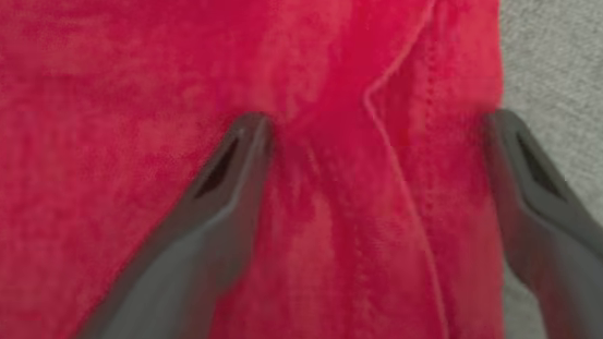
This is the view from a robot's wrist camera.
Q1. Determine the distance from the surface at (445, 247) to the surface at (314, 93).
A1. 36 mm.

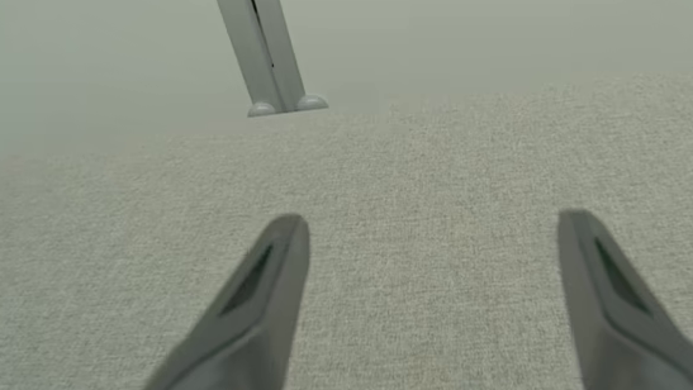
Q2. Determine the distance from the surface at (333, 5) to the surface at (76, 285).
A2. 522 mm.

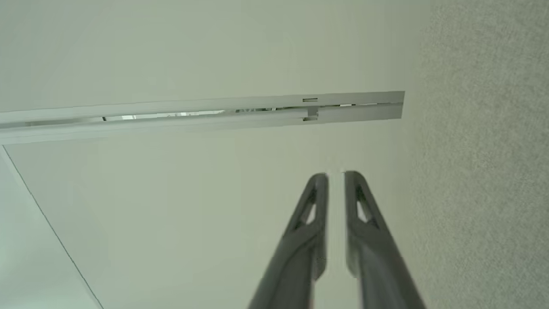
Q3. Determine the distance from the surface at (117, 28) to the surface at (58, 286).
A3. 827 mm.

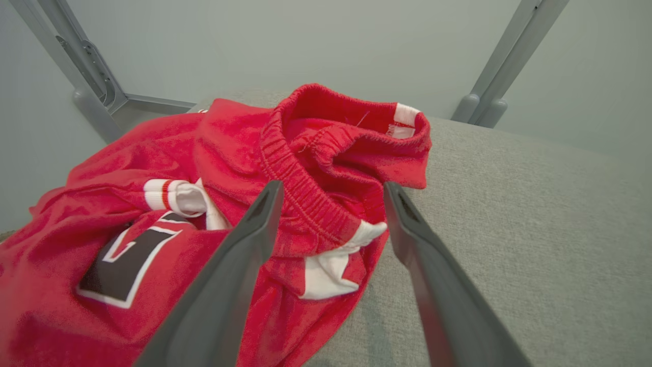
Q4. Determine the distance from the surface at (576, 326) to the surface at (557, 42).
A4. 541 mm.

